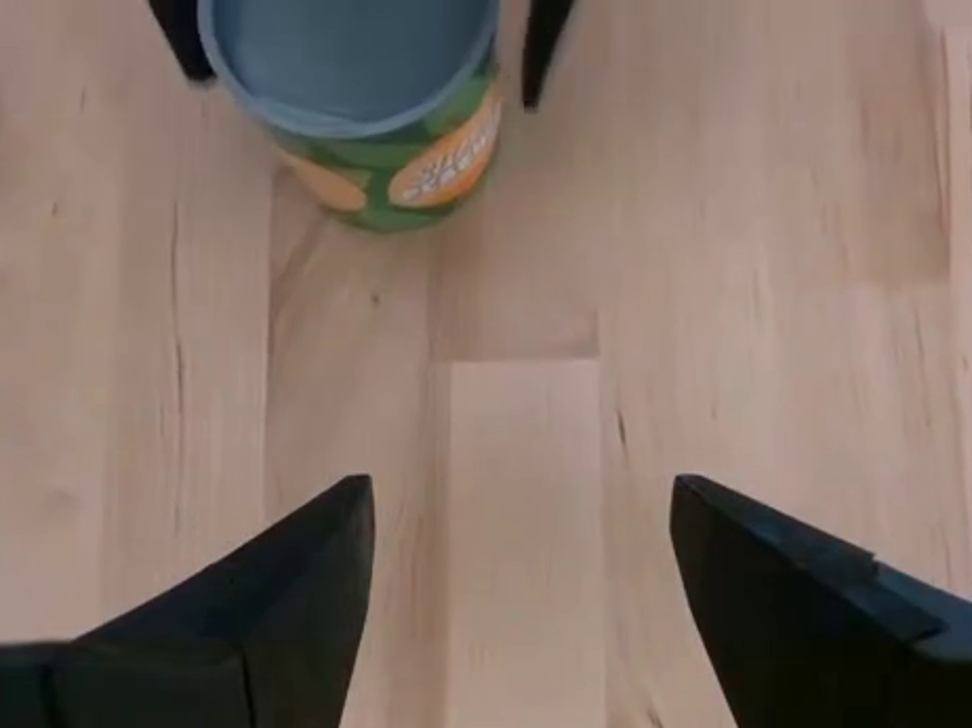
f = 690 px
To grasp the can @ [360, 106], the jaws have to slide left.
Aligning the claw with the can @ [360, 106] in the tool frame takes 0.032 m to the left and 0.060 m up.
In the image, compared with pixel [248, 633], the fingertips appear higher.
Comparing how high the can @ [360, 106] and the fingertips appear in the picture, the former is higher.
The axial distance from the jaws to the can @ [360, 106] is 0.057 m.
